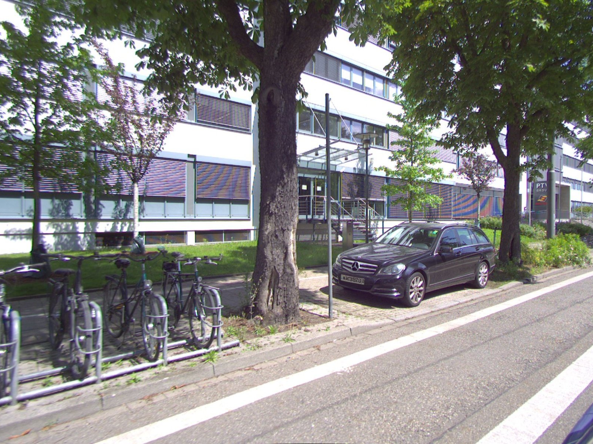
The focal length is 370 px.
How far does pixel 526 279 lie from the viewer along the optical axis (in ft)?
29.1

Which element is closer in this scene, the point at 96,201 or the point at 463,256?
the point at 463,256

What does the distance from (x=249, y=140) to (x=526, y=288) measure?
14.3 metres

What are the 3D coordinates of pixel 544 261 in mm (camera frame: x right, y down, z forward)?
(7267, 1122, 10488)

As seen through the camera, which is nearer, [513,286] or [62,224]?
[513,286]

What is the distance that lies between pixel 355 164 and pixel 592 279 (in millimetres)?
13878

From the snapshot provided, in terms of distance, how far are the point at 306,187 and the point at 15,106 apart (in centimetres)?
1286

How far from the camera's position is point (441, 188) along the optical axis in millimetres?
27304

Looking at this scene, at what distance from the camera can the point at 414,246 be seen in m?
7.18

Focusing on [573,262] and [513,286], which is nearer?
[513,286]

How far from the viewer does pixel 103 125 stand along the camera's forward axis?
11.9m

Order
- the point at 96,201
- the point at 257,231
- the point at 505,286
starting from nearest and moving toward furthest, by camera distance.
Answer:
1. the point at 505,286
2. the point at 96,201
3. the point at 257,231

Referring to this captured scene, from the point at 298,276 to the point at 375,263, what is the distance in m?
3.01

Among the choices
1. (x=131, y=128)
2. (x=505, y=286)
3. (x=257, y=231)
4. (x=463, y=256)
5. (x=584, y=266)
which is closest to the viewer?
(x=463, y=256)

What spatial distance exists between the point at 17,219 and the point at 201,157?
7.25 m

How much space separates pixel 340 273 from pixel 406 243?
1539mm

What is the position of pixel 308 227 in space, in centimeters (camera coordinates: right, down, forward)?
(63, 29, 1921)

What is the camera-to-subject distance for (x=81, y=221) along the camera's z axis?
14.5 meters

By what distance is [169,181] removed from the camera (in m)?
19.2

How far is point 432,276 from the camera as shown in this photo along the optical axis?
6.93 m

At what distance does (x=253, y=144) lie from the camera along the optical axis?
19086 mm

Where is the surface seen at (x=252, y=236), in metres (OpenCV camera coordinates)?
(-2.24, 0.74, 19.16)

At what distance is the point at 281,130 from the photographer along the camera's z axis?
16.7 feet
